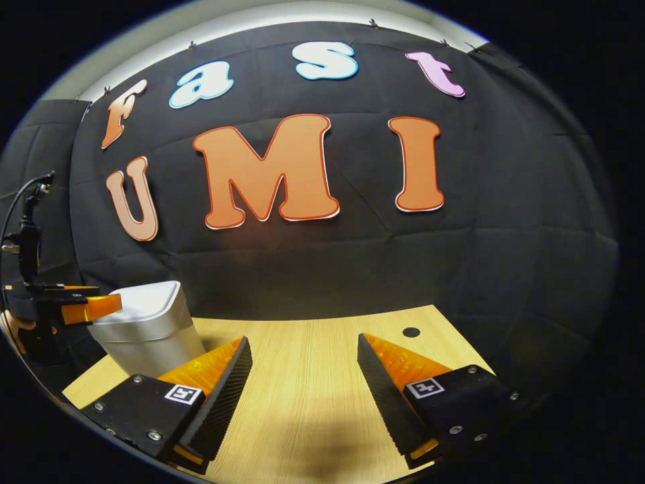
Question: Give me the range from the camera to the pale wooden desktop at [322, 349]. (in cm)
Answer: Approx. 50.6 centimeters

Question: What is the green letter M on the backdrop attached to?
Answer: The letter M is orange, not green, and it is on a dark cloth.

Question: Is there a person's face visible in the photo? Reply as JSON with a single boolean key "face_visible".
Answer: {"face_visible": false}

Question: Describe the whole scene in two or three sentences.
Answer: A gripper with two black and orange fingers is held open over a light wooden table, with a white lidded container on the left. Behind the table hangs a dark cloth decorated with large colourful letters. Another device with an orange part and a cable is partly visible at the left edge.

